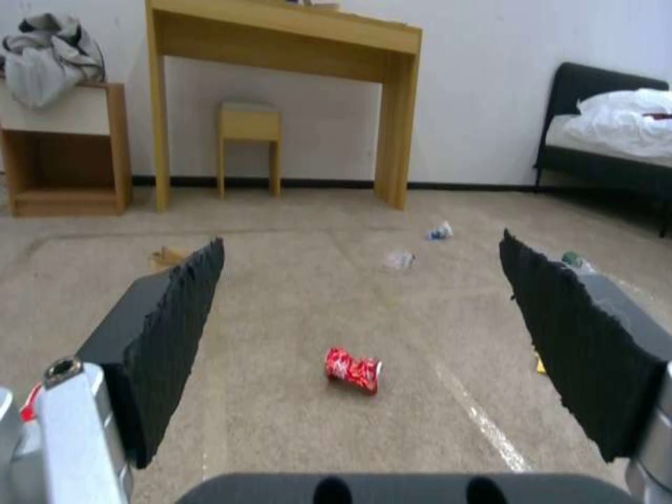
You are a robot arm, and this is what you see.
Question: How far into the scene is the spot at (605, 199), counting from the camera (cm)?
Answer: 293.4 centimetres

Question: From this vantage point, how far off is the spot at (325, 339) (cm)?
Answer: 93.6 centimetres

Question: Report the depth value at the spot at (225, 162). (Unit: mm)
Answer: 2130 millimetres

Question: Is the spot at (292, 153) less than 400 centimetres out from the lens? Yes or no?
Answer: Yes

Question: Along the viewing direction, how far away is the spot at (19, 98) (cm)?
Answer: 130.6 centimetres

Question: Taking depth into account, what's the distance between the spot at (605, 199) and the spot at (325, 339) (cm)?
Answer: 312.9 centimetres

